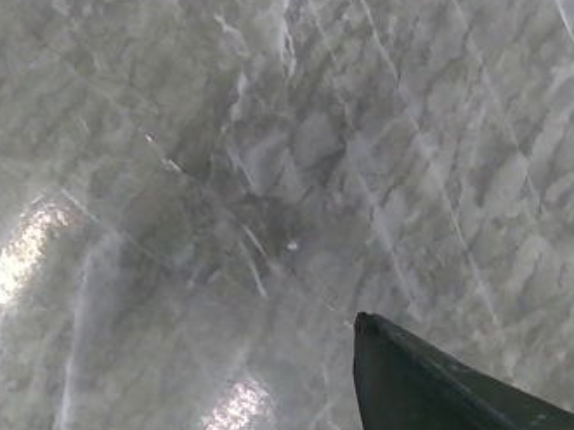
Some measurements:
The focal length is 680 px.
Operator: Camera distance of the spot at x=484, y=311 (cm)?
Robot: 29
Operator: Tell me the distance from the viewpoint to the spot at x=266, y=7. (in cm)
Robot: 27
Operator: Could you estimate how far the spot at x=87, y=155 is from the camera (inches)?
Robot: 10
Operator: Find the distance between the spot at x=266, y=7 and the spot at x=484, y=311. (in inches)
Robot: 6
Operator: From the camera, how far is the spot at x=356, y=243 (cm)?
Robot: 28
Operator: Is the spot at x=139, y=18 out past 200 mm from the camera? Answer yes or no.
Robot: yes
